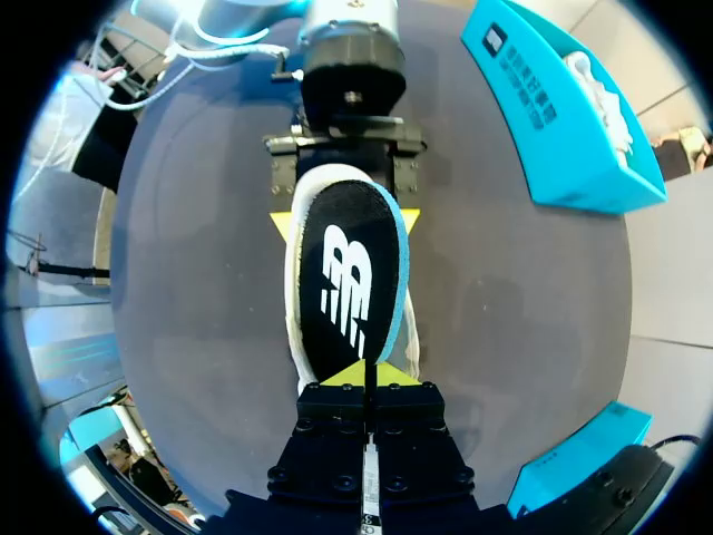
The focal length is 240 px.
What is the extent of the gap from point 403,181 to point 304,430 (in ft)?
0.600

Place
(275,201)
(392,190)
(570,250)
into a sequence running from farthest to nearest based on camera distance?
(570,250), (392,190), (275,201)

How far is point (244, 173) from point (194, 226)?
86 millimetres

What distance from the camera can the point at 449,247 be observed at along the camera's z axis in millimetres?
229

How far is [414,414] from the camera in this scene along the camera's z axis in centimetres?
7.3

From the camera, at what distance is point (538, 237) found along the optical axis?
238mm

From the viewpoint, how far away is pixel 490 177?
0.236 meters

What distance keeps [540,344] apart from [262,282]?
1.101 ft

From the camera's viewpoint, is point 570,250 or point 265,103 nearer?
point 265,103

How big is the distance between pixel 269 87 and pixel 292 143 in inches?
7.22

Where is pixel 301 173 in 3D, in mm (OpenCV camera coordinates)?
(-74, -105, 222)

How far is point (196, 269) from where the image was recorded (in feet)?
0.692

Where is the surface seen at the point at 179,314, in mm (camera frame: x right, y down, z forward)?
(-229, 48, 207)

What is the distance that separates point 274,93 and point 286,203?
0.669 ft

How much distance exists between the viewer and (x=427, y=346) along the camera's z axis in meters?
0.224

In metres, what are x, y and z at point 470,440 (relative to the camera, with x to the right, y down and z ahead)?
(0.125, 0.211, 0.224)

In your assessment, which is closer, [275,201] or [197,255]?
[275,201]

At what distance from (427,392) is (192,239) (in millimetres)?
278

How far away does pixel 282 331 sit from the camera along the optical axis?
0.216 metres

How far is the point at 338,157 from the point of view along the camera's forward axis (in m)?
0.224

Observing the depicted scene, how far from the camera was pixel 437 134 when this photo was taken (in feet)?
0.765

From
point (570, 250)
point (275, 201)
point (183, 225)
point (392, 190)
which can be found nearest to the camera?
point (275, 201)
